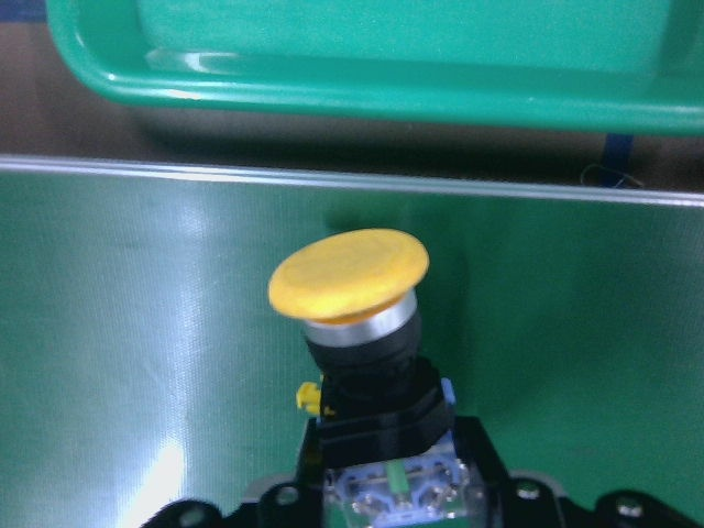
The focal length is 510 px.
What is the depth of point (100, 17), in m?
0.185
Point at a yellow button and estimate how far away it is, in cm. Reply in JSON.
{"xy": [353, 274], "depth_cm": 12.2}
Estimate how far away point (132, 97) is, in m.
0.184
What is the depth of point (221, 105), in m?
0.183
